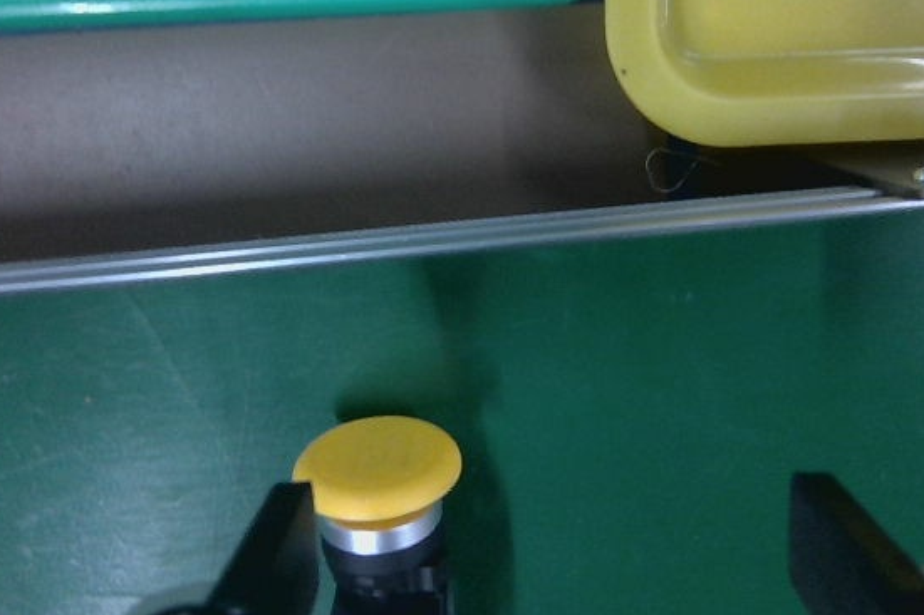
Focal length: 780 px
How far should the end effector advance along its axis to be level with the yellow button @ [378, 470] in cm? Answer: 3.1 cm
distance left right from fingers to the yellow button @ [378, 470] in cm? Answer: Left by 3.9 cm
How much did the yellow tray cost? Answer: The photo can't show what the yellow tray cost.
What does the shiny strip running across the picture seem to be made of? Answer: It looks like metal.
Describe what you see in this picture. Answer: A round yellow cap on a silver and black base stands out against a green surface between two dark gripper fingers, with a metal strip, a grey-brown area and part of a yellow tray-like object above.
